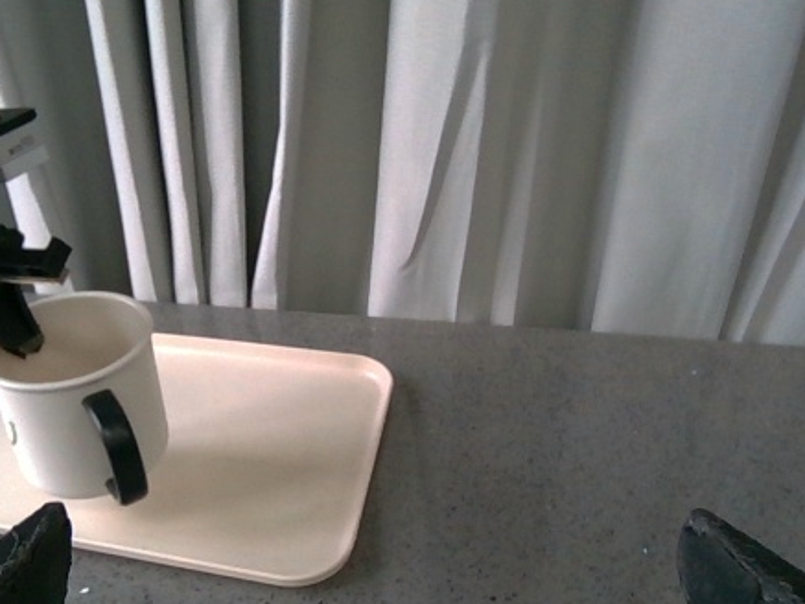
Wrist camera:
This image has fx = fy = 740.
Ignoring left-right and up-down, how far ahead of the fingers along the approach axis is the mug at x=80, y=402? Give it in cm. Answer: 23.4
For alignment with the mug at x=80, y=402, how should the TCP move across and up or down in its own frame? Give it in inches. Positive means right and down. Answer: -5.0, 5.2
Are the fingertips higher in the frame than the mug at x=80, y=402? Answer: no
